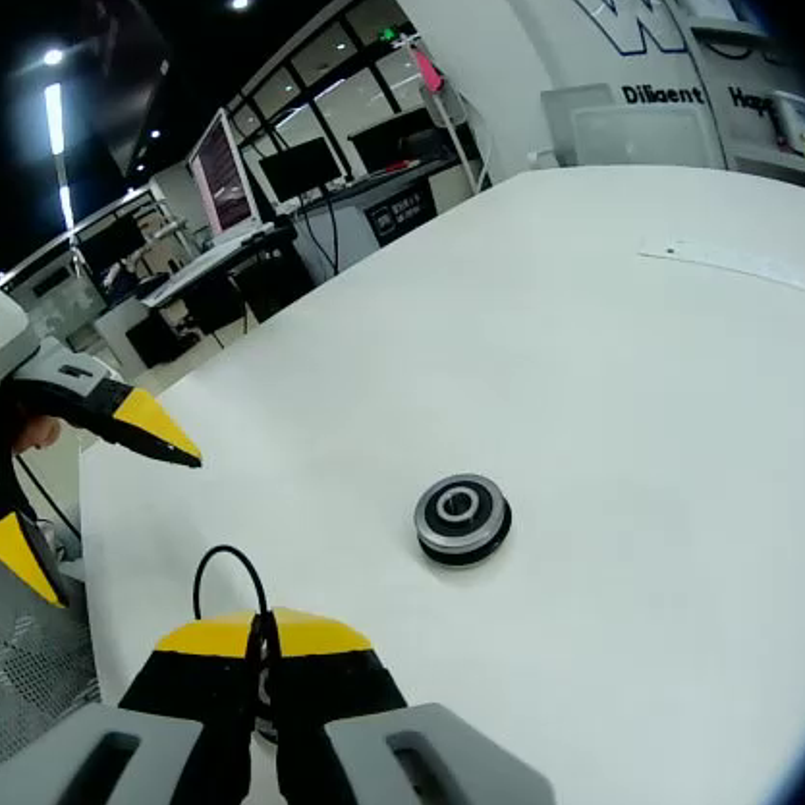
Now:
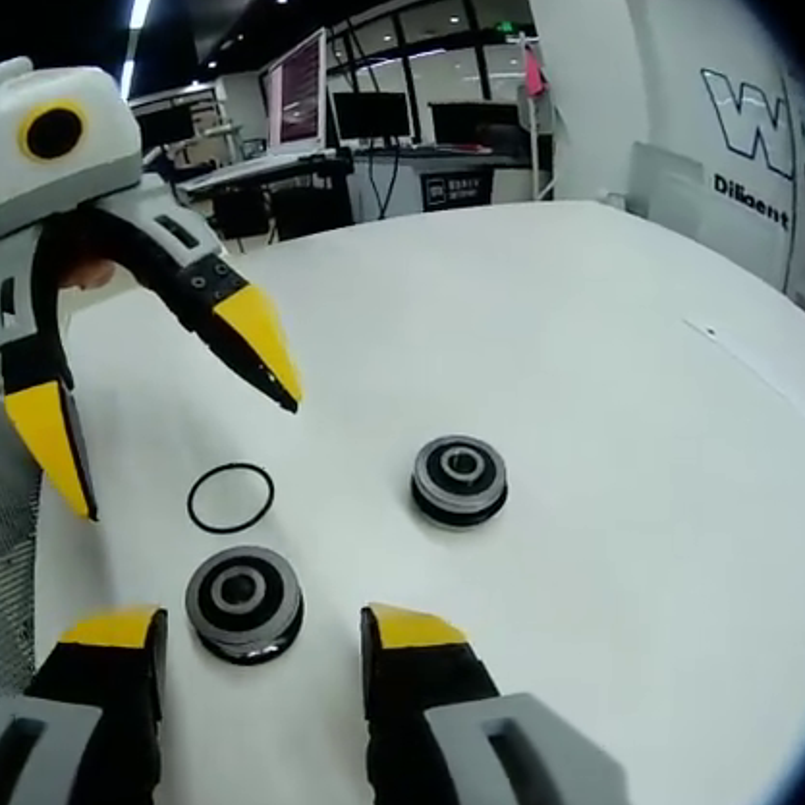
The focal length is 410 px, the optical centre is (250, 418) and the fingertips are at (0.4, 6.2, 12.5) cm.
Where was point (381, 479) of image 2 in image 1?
[385, 538]
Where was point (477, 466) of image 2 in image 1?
[472, 501]
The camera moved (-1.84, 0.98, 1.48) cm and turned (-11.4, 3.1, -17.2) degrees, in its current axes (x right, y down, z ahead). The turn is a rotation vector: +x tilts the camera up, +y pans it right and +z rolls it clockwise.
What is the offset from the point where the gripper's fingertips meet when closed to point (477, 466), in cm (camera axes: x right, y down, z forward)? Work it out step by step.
Same point in image 1: (472, 501)
Lens distortion: too large to triangulate
Depth ~ 15.2 cm
Right of the camera ~ 9.5 cm
Down from the camera ~ 2.0 cm
Offset = (right, down, depth) - fingertips = (9.5, 2.0, 15.2) - (0.4, 6.2, 12.5) = (9.1, -4.2, 2.7) cm
If I closed now, would that point be between the fingertips? no
